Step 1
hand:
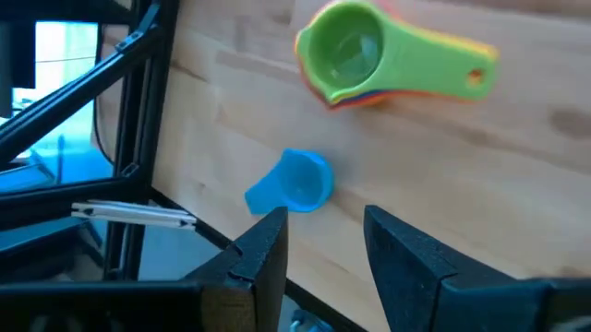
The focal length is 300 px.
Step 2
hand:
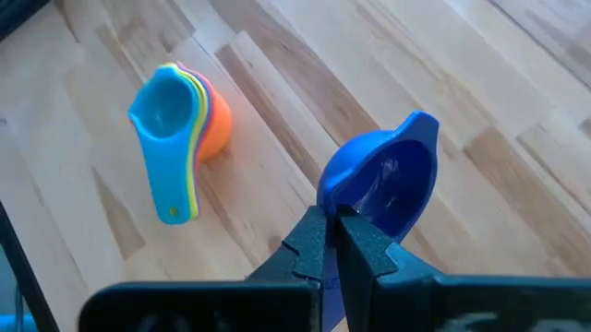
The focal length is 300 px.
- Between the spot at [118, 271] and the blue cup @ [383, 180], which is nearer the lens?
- The blue cup @ [383, 180]
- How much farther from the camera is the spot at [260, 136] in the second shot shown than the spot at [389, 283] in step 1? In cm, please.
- 23.4 cm
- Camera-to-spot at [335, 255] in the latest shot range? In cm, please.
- 9.3 cm
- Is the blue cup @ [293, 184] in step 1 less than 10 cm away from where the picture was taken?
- No
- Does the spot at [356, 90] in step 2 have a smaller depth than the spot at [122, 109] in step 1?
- Yes
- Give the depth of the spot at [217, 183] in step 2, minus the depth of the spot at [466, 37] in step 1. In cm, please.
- 7.8 cm
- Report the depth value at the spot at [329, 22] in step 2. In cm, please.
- 32.4 cm
